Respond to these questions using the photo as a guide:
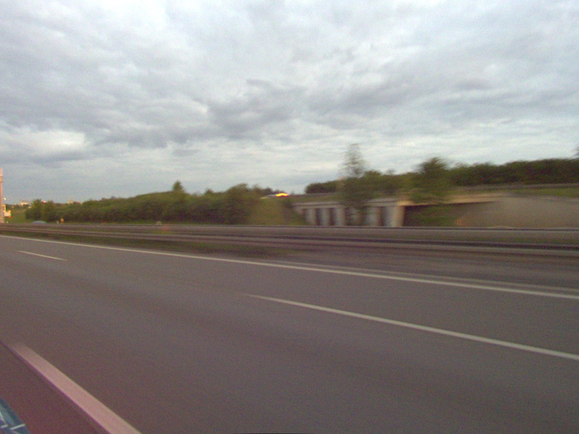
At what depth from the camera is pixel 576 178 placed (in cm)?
5939

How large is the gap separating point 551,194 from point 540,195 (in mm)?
1415

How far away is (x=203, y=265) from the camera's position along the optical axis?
40.1 feet

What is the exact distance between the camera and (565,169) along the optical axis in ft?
197

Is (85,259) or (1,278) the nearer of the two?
(1,278)

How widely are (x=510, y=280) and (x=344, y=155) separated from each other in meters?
34.4

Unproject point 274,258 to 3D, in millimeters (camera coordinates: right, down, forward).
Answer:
(-581, 1553, 13745)

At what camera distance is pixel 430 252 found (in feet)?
32.5

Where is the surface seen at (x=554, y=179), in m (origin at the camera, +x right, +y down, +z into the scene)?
(43.20, -5.98, 60.82)

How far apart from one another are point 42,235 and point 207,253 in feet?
86.8

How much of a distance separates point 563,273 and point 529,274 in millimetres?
879

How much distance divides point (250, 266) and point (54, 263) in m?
7.82

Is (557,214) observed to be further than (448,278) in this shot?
Yes

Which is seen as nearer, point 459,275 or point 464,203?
point 459,275

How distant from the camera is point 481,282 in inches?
332

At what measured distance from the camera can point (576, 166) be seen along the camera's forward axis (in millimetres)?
59256

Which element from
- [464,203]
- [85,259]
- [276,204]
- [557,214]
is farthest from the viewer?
[276,204]

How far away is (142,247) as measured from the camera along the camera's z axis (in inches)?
764

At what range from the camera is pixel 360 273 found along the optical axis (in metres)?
9.96

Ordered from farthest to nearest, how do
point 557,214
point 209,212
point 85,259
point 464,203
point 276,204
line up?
point 276,204, point 209,212, point 464,203, point 557,214, point 85,259

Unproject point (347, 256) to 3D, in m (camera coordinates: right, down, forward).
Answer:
(2.23, 1.50, 14.00)

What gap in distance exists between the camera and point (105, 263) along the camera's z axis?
13.4m

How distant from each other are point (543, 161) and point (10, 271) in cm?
7246
